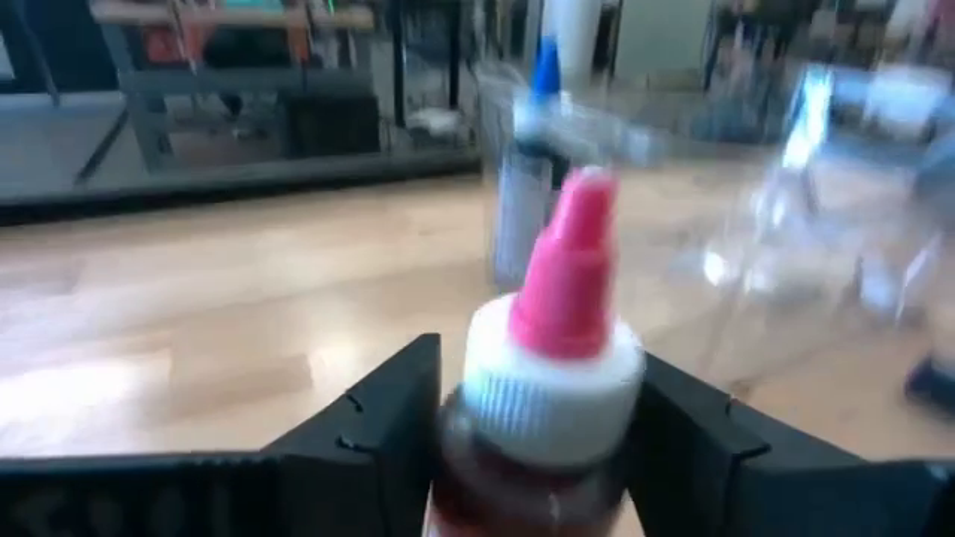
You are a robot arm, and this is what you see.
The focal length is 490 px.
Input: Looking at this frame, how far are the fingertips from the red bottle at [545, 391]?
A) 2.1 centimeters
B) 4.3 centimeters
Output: B
